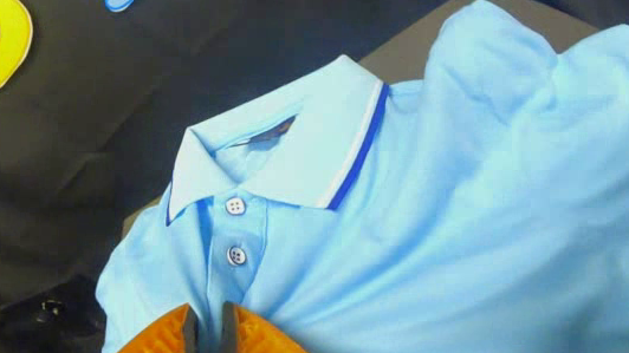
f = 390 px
Roughly how far is the surface at (153, 118) from the surface at (115, 115) in the actual scene?
Answer: 0.083 metres.
What's the z-distance of the surface at (69, 302) from the camera?
Answer: 0.355 metres.
distance the surface at (24, 137) and the surface at (56, 249)
Answer: 0.322 metres.
